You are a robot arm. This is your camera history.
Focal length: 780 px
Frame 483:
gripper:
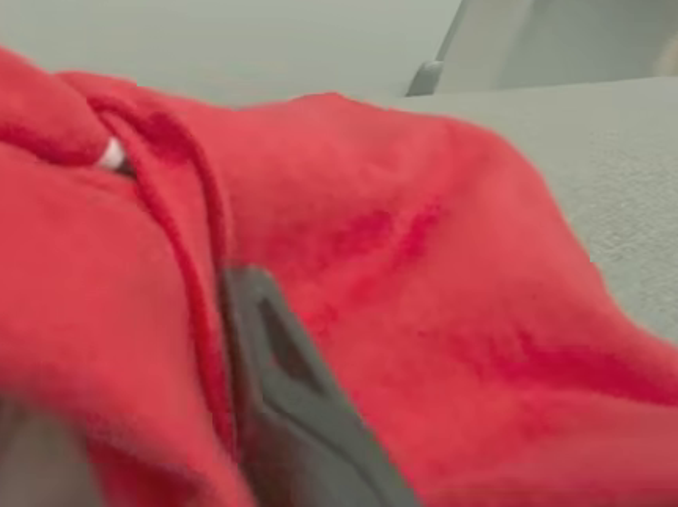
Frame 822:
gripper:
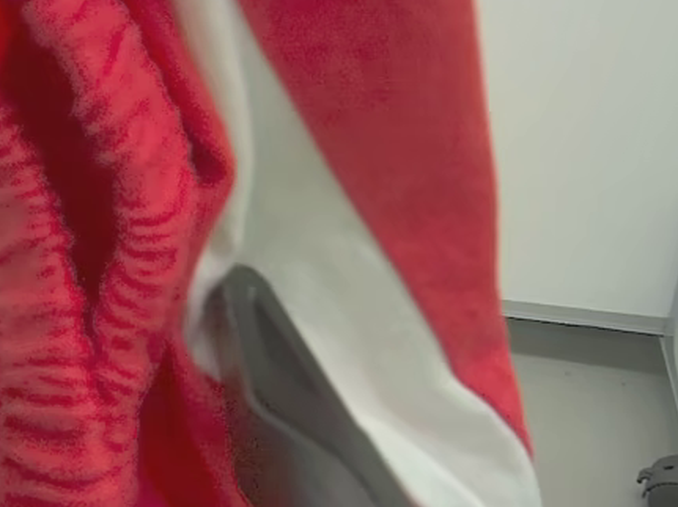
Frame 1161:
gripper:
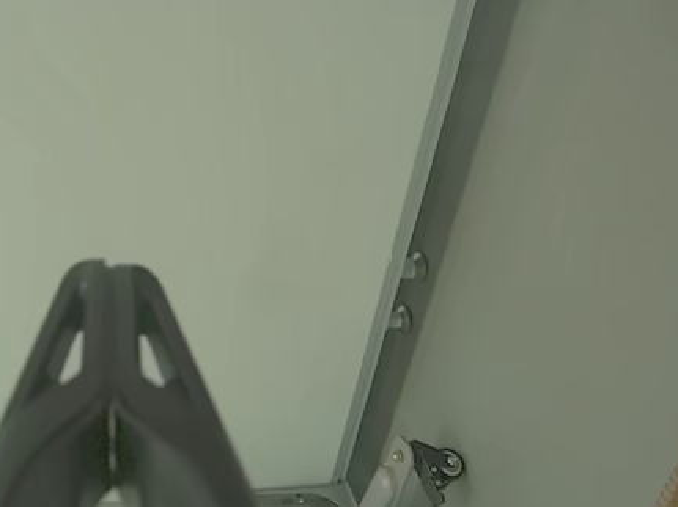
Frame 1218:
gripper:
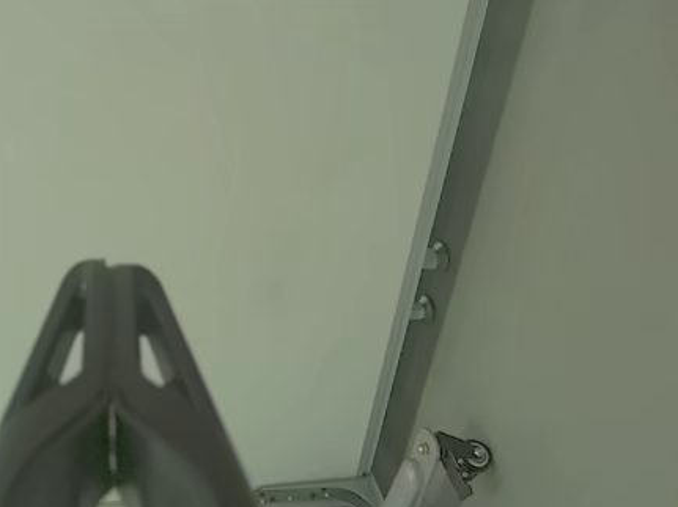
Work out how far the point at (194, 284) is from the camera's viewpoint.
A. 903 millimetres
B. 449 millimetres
A
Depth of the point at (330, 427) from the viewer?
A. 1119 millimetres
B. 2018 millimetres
A
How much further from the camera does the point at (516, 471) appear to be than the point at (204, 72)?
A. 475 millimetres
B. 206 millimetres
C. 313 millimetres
B
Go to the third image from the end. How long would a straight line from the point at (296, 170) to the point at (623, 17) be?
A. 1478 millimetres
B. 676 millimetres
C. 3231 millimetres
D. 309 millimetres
B
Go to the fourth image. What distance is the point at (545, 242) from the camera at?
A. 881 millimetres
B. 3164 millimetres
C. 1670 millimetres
A
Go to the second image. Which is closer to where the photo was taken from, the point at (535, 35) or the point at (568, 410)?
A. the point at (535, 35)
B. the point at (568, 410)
A
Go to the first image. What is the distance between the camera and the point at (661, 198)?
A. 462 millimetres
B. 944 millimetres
A
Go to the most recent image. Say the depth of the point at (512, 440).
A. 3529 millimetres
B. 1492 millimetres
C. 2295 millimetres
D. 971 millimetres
D
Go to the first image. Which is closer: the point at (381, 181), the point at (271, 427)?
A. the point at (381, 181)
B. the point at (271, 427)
B
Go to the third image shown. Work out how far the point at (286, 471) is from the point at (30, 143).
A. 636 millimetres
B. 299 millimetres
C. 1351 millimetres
A
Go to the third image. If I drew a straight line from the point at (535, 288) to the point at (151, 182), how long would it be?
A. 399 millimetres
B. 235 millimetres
A
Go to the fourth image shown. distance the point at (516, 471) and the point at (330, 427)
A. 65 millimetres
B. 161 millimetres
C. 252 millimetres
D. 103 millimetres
C
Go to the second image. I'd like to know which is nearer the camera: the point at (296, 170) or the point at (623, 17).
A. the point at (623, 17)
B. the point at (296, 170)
B
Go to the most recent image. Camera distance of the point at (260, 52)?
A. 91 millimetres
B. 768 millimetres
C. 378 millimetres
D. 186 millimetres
B
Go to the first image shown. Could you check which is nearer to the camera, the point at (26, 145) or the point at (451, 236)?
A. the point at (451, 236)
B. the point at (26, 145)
B
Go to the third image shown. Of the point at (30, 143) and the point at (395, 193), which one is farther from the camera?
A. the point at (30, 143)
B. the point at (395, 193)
B
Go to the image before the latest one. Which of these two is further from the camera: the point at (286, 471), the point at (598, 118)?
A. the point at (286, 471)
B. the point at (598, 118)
A
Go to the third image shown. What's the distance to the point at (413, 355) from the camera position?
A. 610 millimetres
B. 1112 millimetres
B
